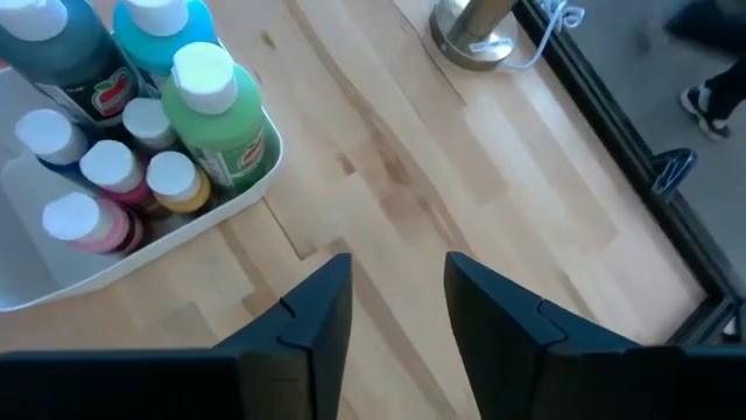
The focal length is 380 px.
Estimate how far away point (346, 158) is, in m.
0.359
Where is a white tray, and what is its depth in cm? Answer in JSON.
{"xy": [50, 272], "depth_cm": 27.9}
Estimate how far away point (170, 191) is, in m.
0.219
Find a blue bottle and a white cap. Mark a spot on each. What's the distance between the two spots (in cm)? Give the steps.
Blue bottle: pixel (58, 46), depth ≈ 18.4 cm
White cap: pixel (203, 71), depth ≈ 17.3 cm
Offset in the image plane ≈ 7.8 cm
Depth offset = 18.4 - 17.3 = 1.1 cm
Straight-line distance = sqrt(offset in the image plane^2 + depth offset^2) = sqrt(7.8^2 + 1.1^2) = 7.9 cm
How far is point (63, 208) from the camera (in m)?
0.203
